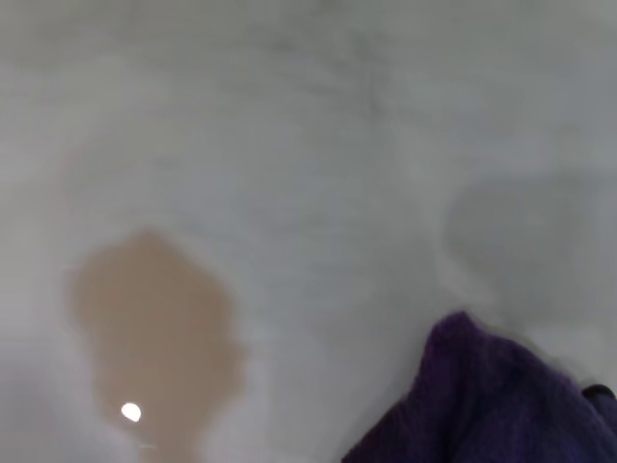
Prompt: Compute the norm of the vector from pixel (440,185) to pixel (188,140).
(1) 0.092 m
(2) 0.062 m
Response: 1

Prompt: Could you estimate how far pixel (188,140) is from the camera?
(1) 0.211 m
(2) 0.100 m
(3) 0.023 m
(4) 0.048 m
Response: 1

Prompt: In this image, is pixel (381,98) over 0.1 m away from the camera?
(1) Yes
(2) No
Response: 1

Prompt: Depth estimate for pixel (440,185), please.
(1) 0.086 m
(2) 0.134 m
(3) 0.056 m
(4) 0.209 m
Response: 4

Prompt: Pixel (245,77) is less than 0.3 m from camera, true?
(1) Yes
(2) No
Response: 1

